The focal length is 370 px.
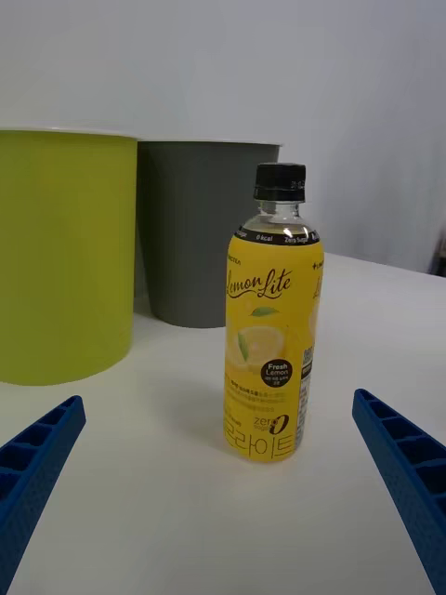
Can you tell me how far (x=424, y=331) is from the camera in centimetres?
48.8

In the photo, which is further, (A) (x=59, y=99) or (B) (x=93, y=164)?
(A) (x=59, y=99)

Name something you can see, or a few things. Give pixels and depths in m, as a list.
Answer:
- light green bin [59, 250]: 0.310 m
- small yellow PET bottle [271, 322]: 0.227 m
- gray bin [200, 228]: 0.429 m

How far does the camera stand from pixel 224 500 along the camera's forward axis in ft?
0.769

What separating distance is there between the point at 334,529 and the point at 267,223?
18.7cm

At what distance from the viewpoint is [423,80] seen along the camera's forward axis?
0.997 m

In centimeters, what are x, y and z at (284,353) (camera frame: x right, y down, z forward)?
(4.1, 3.5, 23.5)

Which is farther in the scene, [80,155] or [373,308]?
[373,308]

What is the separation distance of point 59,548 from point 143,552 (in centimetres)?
4.8

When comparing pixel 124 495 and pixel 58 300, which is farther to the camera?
pixel 58 300

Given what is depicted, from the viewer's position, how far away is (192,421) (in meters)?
0.310

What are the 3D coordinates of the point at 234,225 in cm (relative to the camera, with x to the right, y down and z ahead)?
(1.5, -8.7, 43.2)

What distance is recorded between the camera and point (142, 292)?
23.59 inches

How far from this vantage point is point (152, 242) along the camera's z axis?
45.9 cm

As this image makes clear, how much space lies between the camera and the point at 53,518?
0.220m

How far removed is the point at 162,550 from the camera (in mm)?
201

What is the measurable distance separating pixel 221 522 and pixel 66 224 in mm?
251

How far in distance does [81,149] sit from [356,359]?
34.8 centimetres
